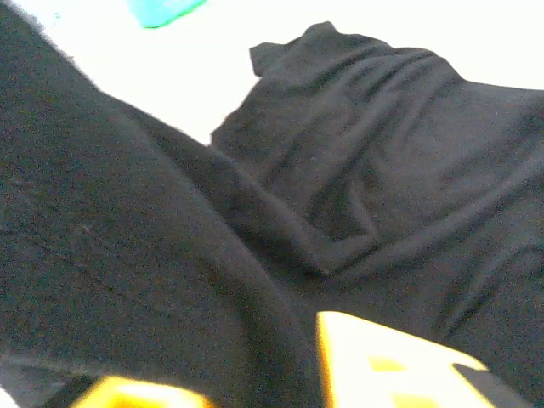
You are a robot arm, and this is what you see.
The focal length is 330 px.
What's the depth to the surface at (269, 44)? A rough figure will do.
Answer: About 444 mm.
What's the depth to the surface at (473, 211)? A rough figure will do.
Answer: About 291 mm.
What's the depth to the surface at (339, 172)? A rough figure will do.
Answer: About 314 mm.
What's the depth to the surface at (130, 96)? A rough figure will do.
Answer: About 429 mm.
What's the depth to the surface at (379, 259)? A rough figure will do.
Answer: About 270 mm.
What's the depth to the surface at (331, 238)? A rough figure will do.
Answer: About 290 mm.
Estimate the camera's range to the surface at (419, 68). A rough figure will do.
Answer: About 352 mm.
